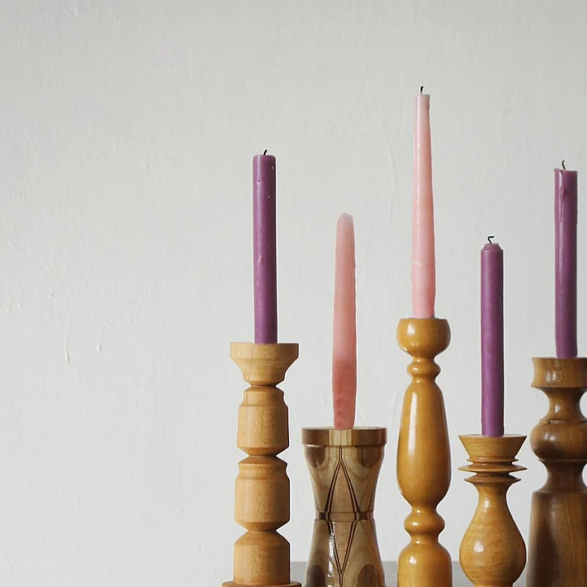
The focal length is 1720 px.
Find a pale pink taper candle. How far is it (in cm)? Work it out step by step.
Position in the image: (422, 219)
Edge pixels: (420, 89), (422, 317)
Apparent size = √((422 - 420)² + (317 - 89)²) = 228 px
Physical size ≈ 20.3 cm
Depth = focal length × physical size / apparent size = 1720 × 20.3 / 228 = 153.1 cm
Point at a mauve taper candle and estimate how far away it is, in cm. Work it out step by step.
Position in the image: (344, 327)
Edge pixels: (342, 427), (344, 212)
Apparent size = √((344 - 342)² + (427 - 212)²) = 215 px
Physical size ≈ 19.8 cm
Depth = focal length × physical size / apparent size = 1720 × 19.8 / 215 = 158.4 cm
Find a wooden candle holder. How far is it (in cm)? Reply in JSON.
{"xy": [424, 468], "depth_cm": 152.0}
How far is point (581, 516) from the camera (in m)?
1.566
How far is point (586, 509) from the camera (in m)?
1.571
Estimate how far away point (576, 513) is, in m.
1.567
